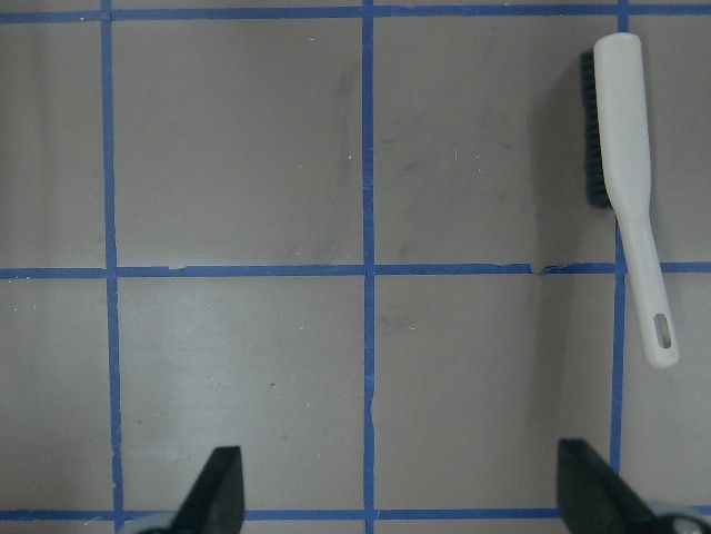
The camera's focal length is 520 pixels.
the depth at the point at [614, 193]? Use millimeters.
433 mm

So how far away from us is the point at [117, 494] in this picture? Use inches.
19.7 in

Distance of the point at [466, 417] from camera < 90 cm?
Yes

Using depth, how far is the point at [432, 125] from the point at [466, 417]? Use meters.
0.279 m

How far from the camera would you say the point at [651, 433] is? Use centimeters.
49.7 cm

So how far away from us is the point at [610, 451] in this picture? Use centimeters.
49.8 cm

